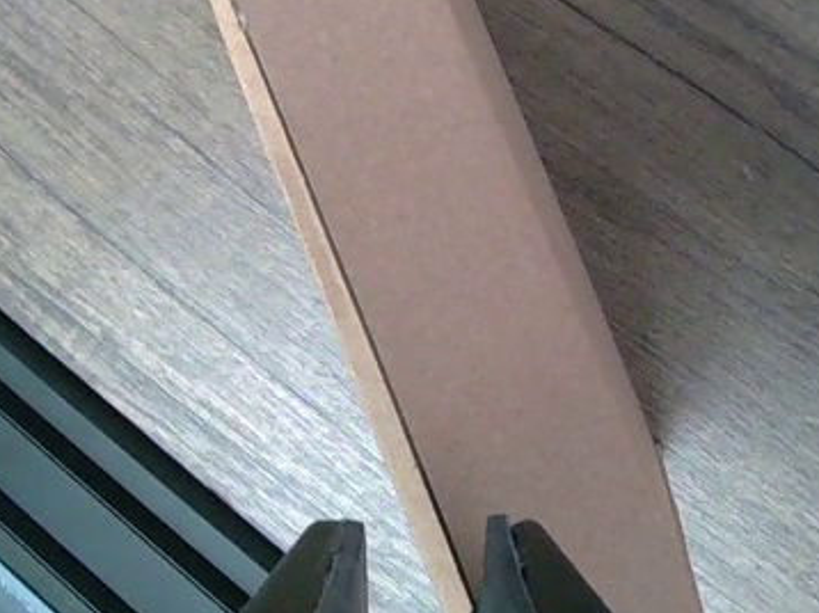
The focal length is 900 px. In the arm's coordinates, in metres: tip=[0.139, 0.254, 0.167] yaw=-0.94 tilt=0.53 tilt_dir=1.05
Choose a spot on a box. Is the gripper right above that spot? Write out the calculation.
Box: at (476, 341)
Where the gripper would land: (464, 519)
Error right in the picture ≈ 0.001 m
Error up in the picture ≈ 0.023 m
Picture right, in the arm's axes = (cos(yaw), sin(yaw)) = (cos(-0.94), sin(-0.94)) = (0.590, -0.808)
Picture up, in the arm's axes = (-sin(yaw), cos(yaw)) = (0.808, 0.590)
Move = error right · picture right + error up · picture up = 0.001 · (0.590, -0.808) + 0.023 · (0.808, 0.590) = (0.019, 0.013) m
Target = tip + move = (0.139, 0.254) + (0.019, 0.013) = (0.158, 0.267) m
Distance to move = √(0.019² + 0.013²) = 0.023 m
Lined up (within 0.02 m)? 0.023 ≥ 0.02, so no
